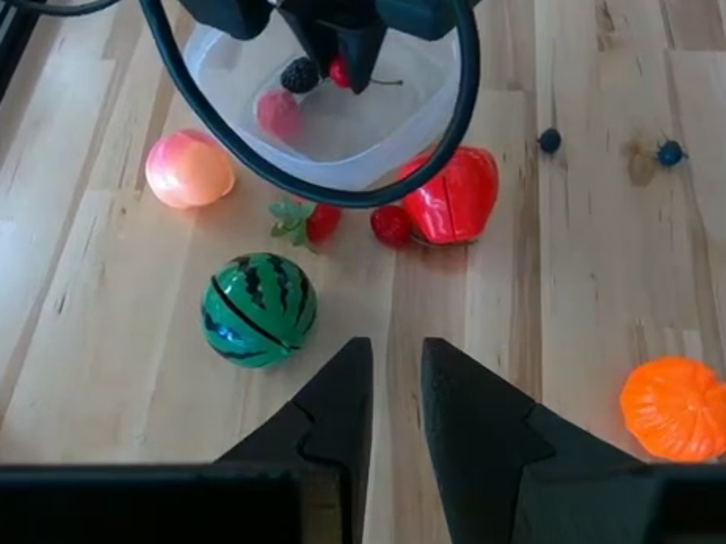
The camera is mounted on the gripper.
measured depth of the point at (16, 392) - 301mm
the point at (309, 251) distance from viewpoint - 322mm
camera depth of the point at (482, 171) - 285mm
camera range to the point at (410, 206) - 297mm
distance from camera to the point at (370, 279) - 312mm
